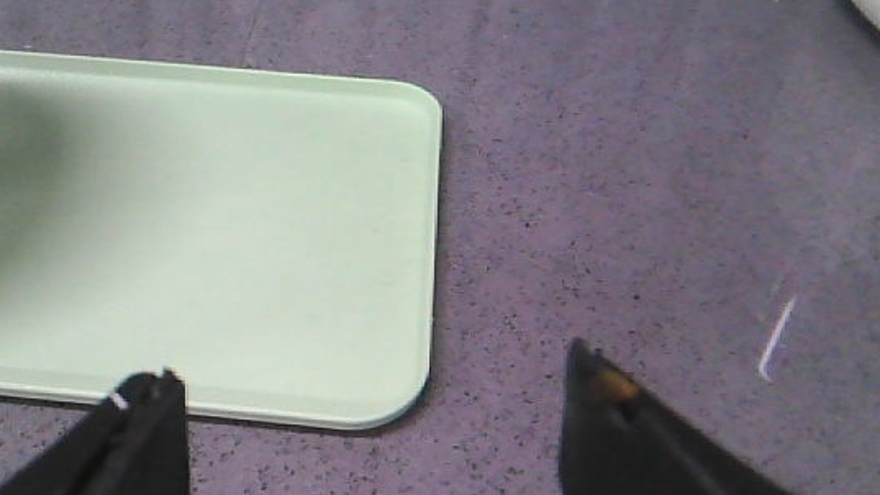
how far in front of the tool tip is the tray at column 61, row 223, along the approach

Approximately 0.304 meters.

Tell me whether the tray at column 61, row 223 is left or right of the end effector.

My answer: left.

